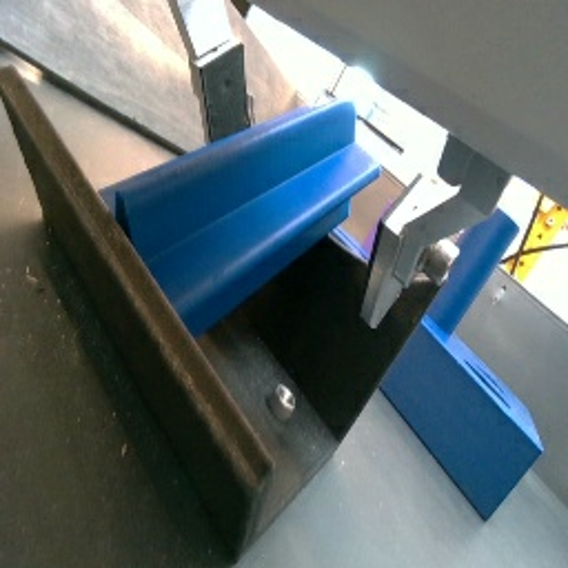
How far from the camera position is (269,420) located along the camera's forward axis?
0.128 metres

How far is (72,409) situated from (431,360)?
23.1 cm

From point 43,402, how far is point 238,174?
0.240 feet

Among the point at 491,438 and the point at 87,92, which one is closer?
the point at 491,438

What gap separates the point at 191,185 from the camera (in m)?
0.103

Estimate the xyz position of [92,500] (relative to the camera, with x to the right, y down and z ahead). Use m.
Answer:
(-0.041, 0.036, 0.076)

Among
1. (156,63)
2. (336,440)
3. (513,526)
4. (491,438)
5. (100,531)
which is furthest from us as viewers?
(156,63)

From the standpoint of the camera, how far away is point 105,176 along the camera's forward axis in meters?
0.202

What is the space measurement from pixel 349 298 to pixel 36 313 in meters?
0.113

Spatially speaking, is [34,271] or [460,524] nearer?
[34,271]

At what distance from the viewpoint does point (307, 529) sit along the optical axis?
11.4 cm

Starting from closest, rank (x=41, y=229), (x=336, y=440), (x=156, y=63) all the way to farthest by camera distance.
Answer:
(x=41, y=229) → (x=336, y=440) → (x=156, y=63)

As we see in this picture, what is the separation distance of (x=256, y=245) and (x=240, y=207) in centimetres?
1.6

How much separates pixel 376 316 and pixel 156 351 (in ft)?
0.312

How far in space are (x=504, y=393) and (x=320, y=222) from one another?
281 mm

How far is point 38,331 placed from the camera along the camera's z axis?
9.8cm

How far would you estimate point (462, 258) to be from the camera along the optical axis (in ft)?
1.093

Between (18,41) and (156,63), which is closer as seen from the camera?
(18,41)

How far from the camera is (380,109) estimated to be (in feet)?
8.468

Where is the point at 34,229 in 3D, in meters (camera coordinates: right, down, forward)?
(-0.090, -0.015, 0.127)

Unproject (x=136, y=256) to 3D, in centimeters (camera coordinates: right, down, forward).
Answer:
(-3.1, -0.4, 7.5)

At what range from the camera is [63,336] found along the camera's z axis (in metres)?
0.102

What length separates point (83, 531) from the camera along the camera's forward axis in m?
0.071
